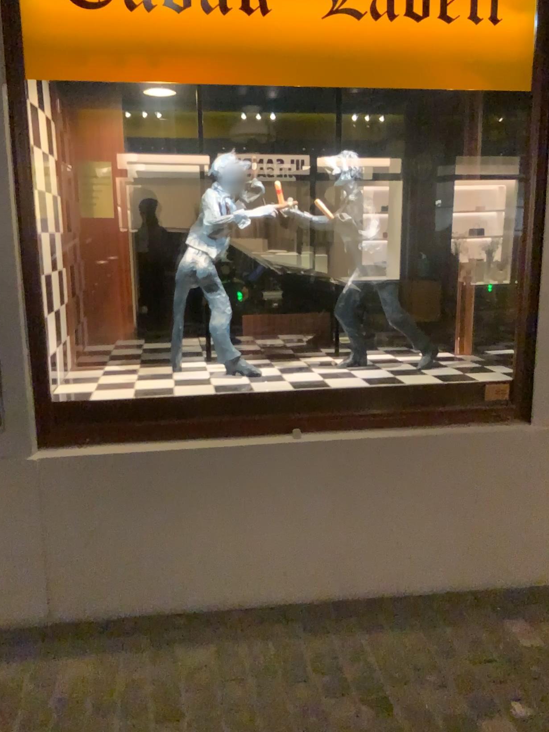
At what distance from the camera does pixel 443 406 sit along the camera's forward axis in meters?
2.81

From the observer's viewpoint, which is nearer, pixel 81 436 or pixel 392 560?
pixel 81 436

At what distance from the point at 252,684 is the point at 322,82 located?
6.64 ft

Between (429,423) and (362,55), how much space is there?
4.45 feet

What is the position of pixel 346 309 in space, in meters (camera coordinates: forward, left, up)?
(3.05, -0.31, 0.24)

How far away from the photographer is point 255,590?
2690 millimetres

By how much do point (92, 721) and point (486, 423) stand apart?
170 centimetres

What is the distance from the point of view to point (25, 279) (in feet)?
7.69

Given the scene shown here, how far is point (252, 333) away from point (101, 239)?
1347 millimetres

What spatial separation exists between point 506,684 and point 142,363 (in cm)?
185

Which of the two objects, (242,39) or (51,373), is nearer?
(242,39)

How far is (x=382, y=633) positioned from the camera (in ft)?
8.28

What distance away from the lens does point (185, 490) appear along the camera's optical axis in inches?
101

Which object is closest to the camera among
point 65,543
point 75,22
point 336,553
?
point 75,22

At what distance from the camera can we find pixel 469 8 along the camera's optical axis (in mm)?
2517

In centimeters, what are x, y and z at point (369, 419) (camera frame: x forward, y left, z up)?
(274, -37, -21)

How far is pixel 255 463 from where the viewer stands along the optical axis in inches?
102

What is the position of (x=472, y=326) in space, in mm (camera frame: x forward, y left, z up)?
(4788, -1341, 268)

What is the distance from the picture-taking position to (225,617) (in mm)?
2605

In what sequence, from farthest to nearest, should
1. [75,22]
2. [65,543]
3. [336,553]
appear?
[336,553]
[65,543]
[75,22]

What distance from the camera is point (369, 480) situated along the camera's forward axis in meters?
2.67

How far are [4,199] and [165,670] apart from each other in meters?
1.60
